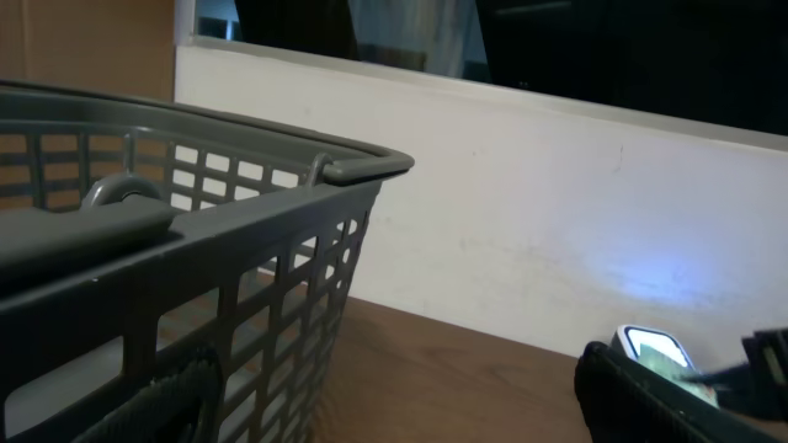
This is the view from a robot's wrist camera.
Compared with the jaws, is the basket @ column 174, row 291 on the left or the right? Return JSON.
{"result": "left"}
